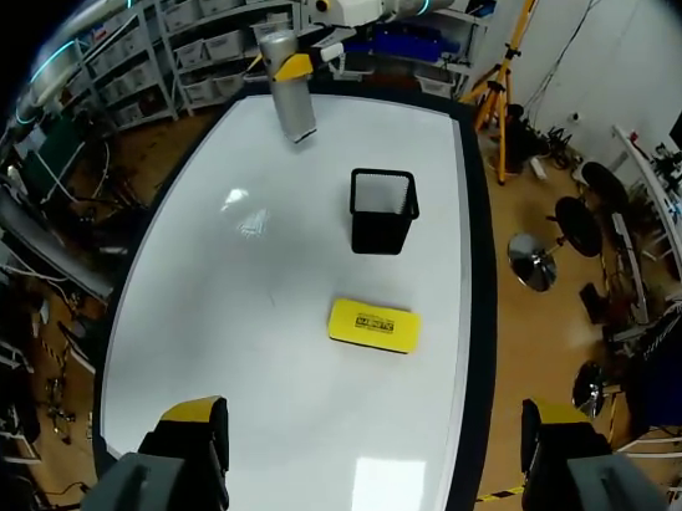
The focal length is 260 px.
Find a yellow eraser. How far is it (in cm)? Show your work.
Location: (359, 323)
Endpoints: (329, 317), (417, 335)
Apparent size = sqrt((417 - 329)^2 + (335 - 317)^2) = 90 px
Physical size: about 10.9 cm
Depth = focal length * physical size / apparent size = 260 * 10.9 / 90 = 31.5 cm
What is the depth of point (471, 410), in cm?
31.6
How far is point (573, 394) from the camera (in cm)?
110.3
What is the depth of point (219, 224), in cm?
37.3
